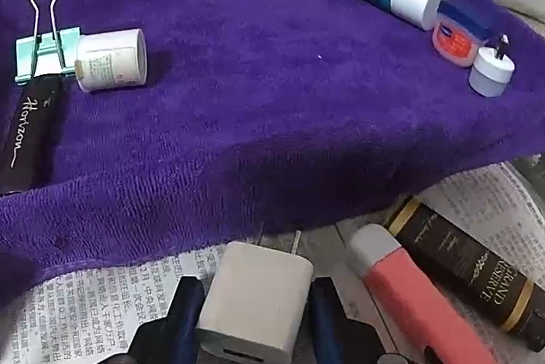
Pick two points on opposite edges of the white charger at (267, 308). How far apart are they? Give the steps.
Physical size ≈ 2.6 cm
Edge pixels: (208, 293), (302, 317)
Size in the image = √((302 - 208)² + (317 - 293)²) = 97 px
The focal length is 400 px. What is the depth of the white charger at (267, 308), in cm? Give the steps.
Distance from the camera = focal length · physical size / size in the image = 400 · 2.6 / 97 = 10.7 cm
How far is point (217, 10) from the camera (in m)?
0.242
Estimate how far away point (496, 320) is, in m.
0.115
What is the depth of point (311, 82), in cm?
19.3
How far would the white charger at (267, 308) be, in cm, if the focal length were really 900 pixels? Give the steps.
Distance from the camera = focal length · physical size / size in the image = 900 · 2.6 / 97 = 24.1 cm
